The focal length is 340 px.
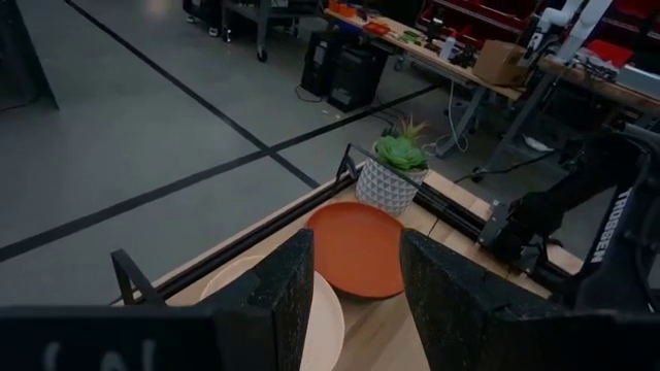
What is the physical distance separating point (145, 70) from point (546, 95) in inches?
126.82

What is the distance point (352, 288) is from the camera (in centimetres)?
48.2

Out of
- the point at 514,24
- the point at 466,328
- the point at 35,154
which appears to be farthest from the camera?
the point at 514,24

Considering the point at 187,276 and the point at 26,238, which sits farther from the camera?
the point at 26,238

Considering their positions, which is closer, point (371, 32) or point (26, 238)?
point (26, 238)

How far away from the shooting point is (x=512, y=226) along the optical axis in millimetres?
712

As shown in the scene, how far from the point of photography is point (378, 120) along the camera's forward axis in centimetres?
331.5

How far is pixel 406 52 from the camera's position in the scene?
279.7 cm

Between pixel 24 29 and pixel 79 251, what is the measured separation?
162.0 centimetres

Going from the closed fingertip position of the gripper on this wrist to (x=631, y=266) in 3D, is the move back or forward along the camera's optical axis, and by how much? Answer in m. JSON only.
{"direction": "forward", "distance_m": 0.236}

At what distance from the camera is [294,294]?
0.241 feet

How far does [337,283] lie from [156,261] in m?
1.329

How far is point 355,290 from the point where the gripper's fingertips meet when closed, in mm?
394

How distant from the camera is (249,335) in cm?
4.6

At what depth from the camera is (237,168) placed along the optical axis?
2.195 meters

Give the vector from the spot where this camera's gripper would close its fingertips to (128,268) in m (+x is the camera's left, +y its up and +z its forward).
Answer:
(0.211, -0.060, 0.217)

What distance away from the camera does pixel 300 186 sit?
2.223m

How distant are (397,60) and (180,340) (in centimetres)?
522.9

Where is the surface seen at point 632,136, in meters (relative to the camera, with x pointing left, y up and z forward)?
(-0.384, 0.067, 0.422)

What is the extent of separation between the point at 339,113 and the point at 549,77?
170.1cm

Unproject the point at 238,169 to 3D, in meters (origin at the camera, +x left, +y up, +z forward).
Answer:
(0.614, 0.126, 2.198)

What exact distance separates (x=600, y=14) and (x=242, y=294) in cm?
265.2

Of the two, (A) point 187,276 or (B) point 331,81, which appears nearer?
(A) point 187,276

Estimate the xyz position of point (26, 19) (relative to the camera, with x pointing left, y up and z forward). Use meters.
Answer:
(2.879, 1.599, 3.123)

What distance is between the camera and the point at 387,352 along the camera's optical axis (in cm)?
51.4

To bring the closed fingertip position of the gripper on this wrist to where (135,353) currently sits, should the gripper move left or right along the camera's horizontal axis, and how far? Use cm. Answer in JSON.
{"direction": "left", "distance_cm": 3.1}

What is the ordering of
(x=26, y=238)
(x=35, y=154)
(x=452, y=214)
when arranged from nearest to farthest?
(x=452, y=214), (x=26, y=238), (x=35, y=154)
